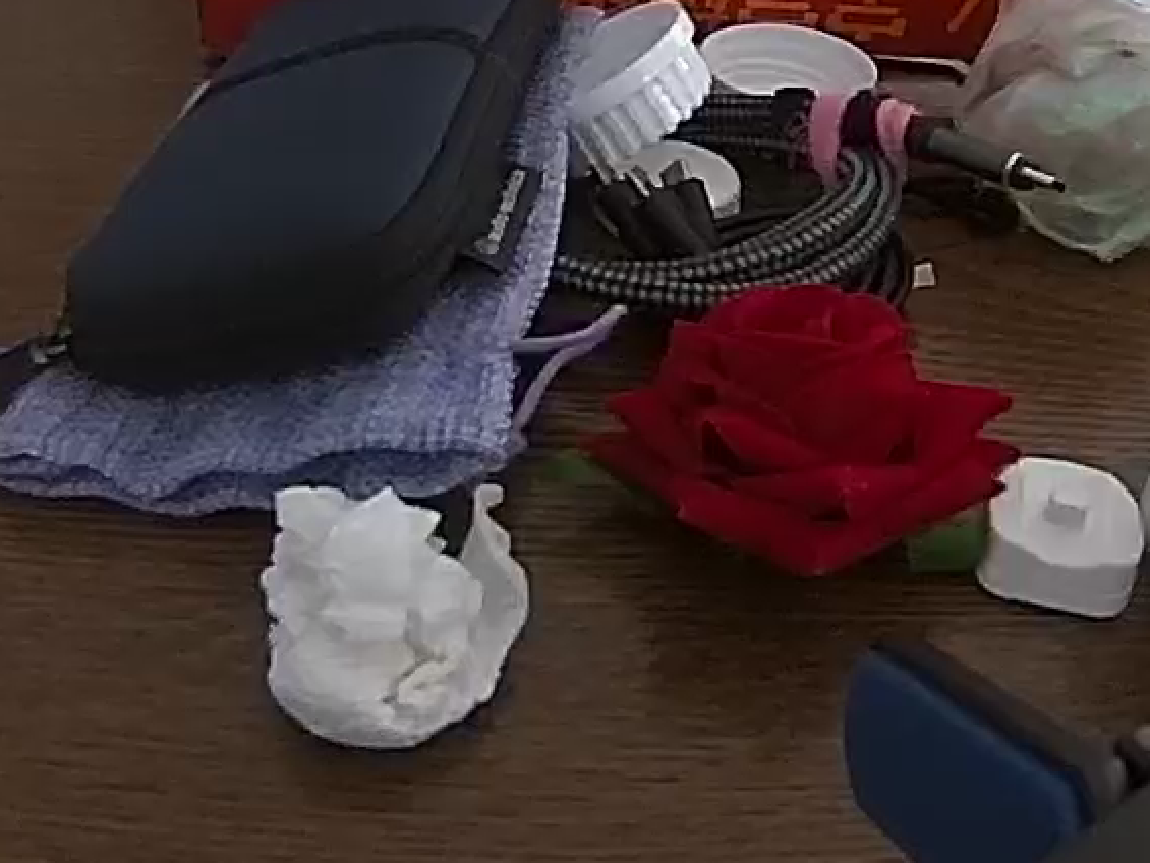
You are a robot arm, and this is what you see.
Q: How much is the width of the crumpled white tissue? (Unit: centimeters)
A: 3.7 cm
